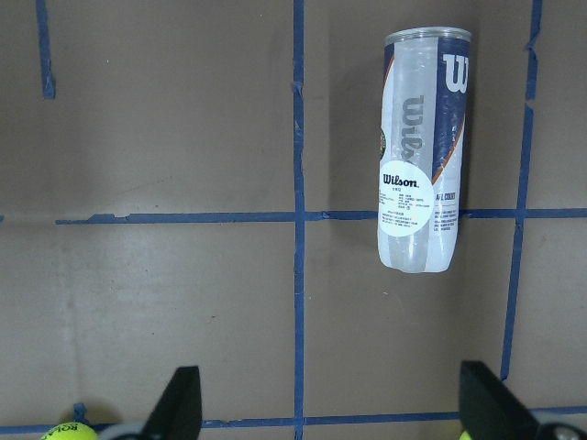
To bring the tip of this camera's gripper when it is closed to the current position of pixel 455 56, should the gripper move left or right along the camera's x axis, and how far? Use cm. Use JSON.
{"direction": "right", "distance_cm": 12.1}

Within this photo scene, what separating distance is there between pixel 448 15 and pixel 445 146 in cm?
14.9

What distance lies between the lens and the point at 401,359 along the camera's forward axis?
0.483 meters

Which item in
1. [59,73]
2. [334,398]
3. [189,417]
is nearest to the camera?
[189,417]

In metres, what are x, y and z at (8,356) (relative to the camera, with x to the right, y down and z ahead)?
(-0.315, 0.151, 0.457)

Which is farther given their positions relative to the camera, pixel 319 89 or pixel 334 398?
pixel 334 398

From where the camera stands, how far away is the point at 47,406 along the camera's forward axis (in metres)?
0.470

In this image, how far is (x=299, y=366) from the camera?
18.78 inches

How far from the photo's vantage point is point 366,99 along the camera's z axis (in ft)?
1.412

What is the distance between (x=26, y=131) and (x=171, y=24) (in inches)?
7.05

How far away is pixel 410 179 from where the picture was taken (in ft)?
1.243

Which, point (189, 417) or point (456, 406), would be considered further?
point (456, 406)

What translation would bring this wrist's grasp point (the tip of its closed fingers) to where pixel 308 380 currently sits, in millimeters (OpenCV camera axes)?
(0, 126, 321)

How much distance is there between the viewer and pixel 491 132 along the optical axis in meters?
0.443

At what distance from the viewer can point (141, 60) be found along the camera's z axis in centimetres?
41.1

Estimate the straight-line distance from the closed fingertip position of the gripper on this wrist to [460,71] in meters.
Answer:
0.304

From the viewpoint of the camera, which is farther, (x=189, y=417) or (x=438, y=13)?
(x=438, y=13)

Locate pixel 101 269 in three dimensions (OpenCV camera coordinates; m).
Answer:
(-0.208, 0.055, 0.446)

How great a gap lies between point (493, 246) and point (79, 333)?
46.1 centimetres

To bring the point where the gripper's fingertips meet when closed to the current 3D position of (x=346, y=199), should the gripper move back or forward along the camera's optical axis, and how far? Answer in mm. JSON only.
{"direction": "forward", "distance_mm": 288}

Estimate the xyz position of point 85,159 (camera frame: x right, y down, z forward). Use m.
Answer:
(-0.214, -0.058, 0.425)

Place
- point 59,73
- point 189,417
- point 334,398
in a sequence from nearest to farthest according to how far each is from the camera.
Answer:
point 189,417
point 59,73
point 334,398

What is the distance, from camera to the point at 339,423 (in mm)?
493

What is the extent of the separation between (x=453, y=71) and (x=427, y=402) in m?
0.366

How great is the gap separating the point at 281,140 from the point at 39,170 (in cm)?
24.4

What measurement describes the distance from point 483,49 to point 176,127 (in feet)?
1.049

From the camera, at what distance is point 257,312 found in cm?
46.3
